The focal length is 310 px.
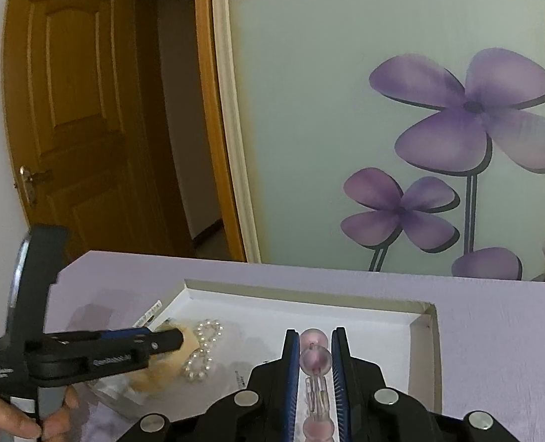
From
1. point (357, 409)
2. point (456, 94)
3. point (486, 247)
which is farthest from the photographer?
point (486, 247)

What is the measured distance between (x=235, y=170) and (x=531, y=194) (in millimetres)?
701

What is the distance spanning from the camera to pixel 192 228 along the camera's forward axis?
2.233 metres

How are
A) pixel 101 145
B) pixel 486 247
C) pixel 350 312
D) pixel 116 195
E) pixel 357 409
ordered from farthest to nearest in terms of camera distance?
pixel 116 195 > pixel 101 145 > pixel 486 247 > pixel 350 312 > pixel 357 409

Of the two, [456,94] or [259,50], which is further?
[259,50]

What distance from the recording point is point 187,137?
213.2cm

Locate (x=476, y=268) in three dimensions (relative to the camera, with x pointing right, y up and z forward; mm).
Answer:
(488, -102, 613)

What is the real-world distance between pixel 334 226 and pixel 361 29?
46.2 centimetres

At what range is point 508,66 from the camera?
428mm

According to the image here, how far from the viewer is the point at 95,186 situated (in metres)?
1.341

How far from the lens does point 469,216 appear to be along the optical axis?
583 mm

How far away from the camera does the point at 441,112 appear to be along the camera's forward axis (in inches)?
20.95

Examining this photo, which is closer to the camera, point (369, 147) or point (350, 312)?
point (350, 312)

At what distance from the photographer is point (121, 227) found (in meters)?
1.501

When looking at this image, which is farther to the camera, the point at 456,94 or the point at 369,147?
the point at 369,147

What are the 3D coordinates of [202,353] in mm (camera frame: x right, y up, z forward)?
(-69, -121, 264)

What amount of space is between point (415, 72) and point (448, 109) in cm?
10.2

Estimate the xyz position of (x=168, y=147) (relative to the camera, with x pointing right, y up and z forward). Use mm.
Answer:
(-669, 481, 1856)

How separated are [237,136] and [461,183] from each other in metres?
0.521

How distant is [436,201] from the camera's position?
60.5 cm

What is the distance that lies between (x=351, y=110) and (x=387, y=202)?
0.219 metres

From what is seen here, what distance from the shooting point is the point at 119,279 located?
1.504ft

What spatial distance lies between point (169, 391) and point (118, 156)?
1516 millimetres
